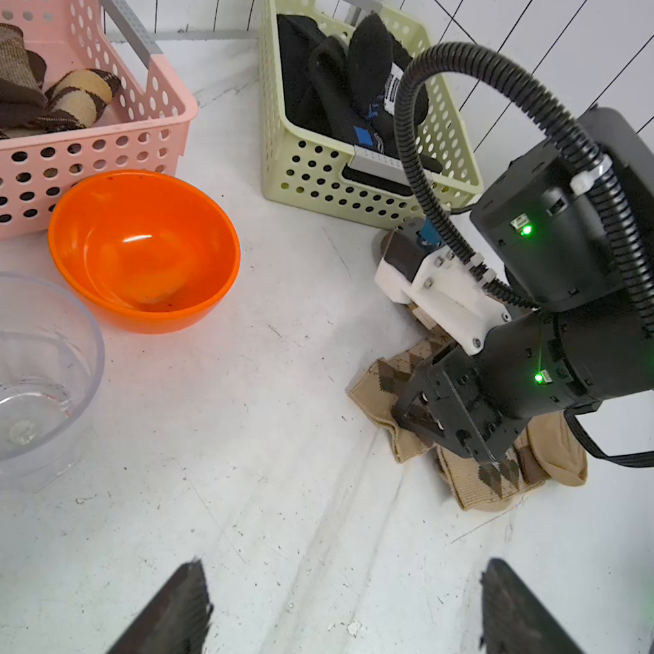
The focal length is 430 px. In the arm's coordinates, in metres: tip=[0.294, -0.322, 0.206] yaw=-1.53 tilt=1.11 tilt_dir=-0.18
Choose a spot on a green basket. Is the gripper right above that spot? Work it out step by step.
Green basket: pixel (305, 157)
Spot straight below the gripper: (190, 618)
Gap right in the picture ≈ 0.033 m
Gap up in the picture ≈ 0.311 m
Picture right, in the arm's axes = (cos(yaw), sin(yaw)) = (cos(-1.53), sin(-1.53)) = (0.041, -0.999)
Picture up, in the arm's axes = (-sin(yaw), cos(yaw)) = (0.999, 0.041)
Move = gap right × picture right + gap up × picture up = 0.033 × (0.041, -0.999) + 0.311 × (0.999, 0.041) = (0.312, -0.020) m
Goal = tip + move = (0.294, -0.322) + (0.312, -0.020) = (0.606, -0.342) m
Length of the move = √(0.312² + (-0.020)²) = 0.313 m
Lined up (within 0.02 m)? 0.313 ≥ 0.02, so no
